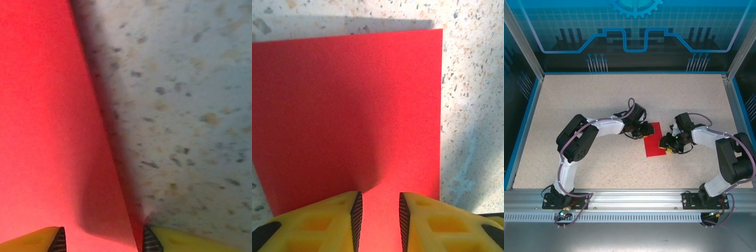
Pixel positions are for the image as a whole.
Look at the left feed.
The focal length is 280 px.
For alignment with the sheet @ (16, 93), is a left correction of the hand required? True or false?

True

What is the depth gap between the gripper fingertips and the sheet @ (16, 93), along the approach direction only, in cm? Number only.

2.8

